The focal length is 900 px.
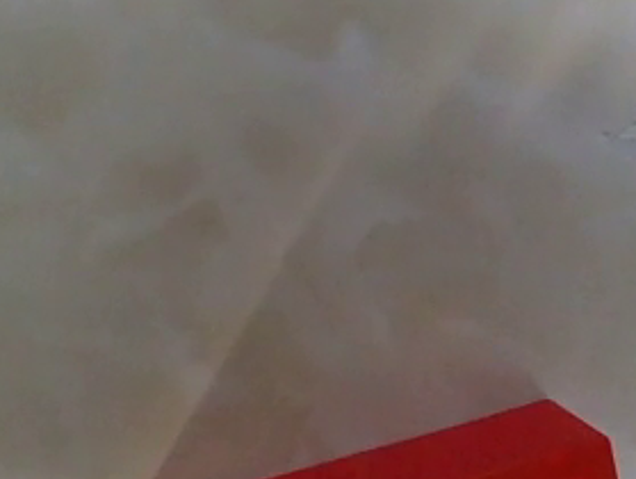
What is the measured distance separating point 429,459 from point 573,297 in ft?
0.107

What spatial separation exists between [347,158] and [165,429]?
0.045 meters

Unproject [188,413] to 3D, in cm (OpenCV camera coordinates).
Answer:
(-1.8, 2.4, 12.5)

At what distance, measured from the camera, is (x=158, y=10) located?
0.119 meters

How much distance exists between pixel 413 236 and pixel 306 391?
27 millimetres

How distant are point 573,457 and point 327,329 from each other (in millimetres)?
37

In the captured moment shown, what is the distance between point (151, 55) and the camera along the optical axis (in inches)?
4.71

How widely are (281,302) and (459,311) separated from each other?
0.085ft

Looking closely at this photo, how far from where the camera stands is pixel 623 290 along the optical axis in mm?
134

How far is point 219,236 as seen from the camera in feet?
0.405

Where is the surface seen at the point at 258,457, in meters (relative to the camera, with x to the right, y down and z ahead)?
(-0.008, 0.031, 0.127)

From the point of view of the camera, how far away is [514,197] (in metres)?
0.130

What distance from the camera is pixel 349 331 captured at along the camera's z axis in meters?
0.128

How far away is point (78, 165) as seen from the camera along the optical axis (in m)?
0.120

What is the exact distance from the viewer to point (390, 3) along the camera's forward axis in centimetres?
12.4

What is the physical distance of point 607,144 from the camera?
0.430 ft

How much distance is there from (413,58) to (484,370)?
46 mm

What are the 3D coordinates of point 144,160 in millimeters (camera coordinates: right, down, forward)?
(-23, -11, 121)
